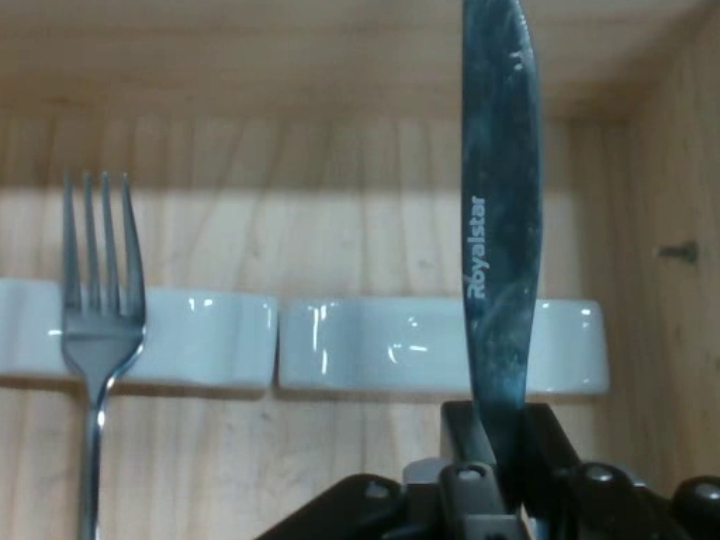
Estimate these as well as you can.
(1) Is the surface at (667,169) at less than 0.15 meters from the camera? Return JSON.
Solution: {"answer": false}
(2) I'd like to know which is nearer the camera: the knife at (495,227) or the fork at (101,325). Return JSON.
Solution: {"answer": "knife"}
(3) Does the surface at (577,163) appear deeper in the image than the drawer wall at (695,241)? Return JSON.
Solution: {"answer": true}
(4) How far apart are the drawer wall at (695,241) and the surface at (492,93) in real space, point to point? (in m) Round it. Return JSON.
Solution: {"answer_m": 0.13}
